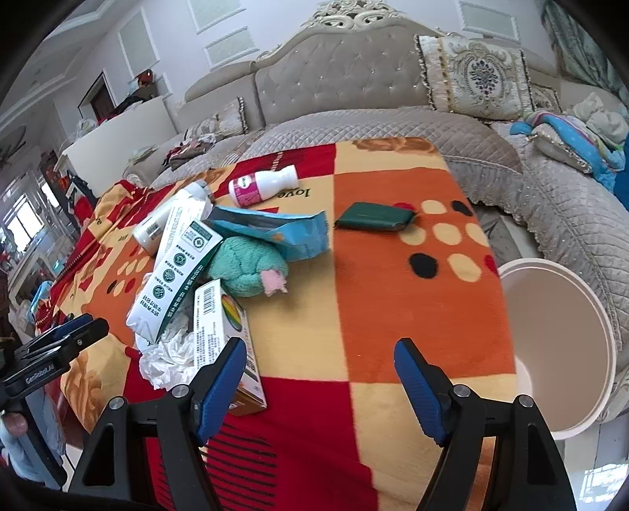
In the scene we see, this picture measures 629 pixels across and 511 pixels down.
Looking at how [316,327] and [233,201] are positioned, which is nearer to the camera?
[316,327]

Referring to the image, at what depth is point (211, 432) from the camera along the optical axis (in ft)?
0.210

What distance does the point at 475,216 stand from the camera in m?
0.248

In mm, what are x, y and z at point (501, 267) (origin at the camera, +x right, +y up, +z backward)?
(260, 17, -269)

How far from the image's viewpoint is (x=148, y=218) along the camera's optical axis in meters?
0.341

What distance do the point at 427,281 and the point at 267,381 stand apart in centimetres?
16.2

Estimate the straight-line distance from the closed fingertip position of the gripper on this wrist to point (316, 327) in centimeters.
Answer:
7.3

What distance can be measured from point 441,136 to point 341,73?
0.785 metres

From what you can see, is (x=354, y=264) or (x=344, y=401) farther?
(x=354, y=264)

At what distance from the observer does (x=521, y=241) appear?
0.766m

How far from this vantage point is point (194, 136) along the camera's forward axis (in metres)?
1.463

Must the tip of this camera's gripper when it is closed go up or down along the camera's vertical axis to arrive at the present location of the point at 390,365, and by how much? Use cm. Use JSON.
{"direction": "down", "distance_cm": 2.7}

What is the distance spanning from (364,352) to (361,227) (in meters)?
0.143

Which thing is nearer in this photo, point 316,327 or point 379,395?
point 379,395

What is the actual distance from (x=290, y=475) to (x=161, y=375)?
0.450ft

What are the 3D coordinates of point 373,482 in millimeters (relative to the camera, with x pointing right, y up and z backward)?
(35, -124, -107)

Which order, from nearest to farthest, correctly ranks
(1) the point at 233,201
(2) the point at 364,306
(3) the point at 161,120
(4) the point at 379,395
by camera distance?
(4) the point at 379,395 < (2) the point at 364,306 < (1) the point at 233,201 < (3) the point at 161,120

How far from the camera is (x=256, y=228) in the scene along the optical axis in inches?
7.48

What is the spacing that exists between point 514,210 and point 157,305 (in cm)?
126.9

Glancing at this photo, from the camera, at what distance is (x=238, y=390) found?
13.8cm

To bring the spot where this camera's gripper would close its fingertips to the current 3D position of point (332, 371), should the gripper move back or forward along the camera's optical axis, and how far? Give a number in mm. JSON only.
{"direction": "forward", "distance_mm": 44}

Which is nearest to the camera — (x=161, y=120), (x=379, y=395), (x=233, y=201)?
(x=379, y=395)

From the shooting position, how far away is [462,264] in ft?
0.672

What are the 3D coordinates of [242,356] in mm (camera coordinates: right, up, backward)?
(-35, -37, -108)

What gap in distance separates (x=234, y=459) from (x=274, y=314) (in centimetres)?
13.5

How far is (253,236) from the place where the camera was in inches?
8.34

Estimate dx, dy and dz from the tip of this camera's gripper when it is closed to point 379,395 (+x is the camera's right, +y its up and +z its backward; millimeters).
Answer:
(43, -44, -23)
